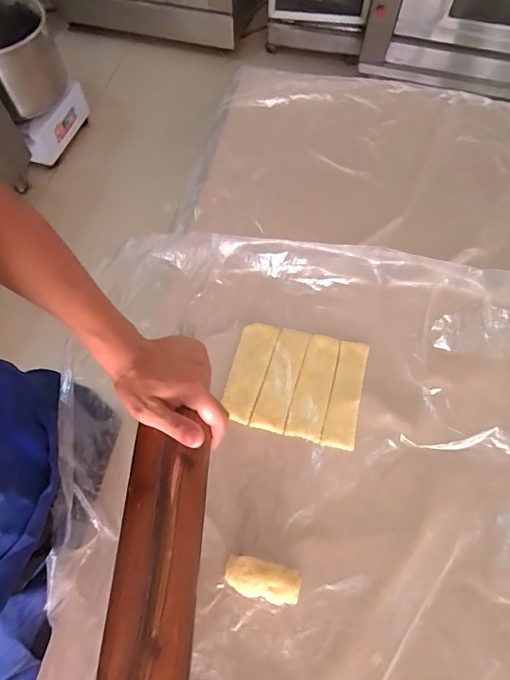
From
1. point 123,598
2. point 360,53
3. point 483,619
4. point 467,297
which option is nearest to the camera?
point 123,598

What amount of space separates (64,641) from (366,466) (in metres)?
0.417

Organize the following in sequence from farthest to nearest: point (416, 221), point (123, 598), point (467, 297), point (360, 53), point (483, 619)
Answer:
point (360, 53) > point (416, 221) > point (467, 297) > point (483, 619) > point (123, 598)

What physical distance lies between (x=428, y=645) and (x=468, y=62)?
7.190 feet

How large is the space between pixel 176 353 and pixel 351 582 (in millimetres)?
365

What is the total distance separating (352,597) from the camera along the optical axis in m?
0.534

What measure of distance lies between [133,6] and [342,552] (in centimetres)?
277.3

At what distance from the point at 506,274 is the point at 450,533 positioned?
1.298 feet

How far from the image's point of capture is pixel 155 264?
2.145 feet

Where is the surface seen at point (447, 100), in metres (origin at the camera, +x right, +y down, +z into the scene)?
(0.429, -0.535, 0.906)

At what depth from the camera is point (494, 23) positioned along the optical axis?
1.712 metres

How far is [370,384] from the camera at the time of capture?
65.0cm

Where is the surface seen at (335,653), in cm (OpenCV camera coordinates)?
(9.5, 36.8, 51.2)

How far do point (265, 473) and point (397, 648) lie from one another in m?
0.247

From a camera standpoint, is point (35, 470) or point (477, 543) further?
point (477, 543)

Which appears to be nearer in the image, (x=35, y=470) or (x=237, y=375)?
(x=35, y=470)

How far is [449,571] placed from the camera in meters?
0.553

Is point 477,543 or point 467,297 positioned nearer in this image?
point 477,543

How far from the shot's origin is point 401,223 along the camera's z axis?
2.526ft

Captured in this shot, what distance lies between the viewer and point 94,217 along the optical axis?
6.613 feet

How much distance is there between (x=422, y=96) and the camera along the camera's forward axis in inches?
36.57

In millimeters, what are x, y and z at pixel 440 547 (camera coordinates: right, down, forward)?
(243, 268, 556)

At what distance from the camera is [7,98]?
5.292 ft
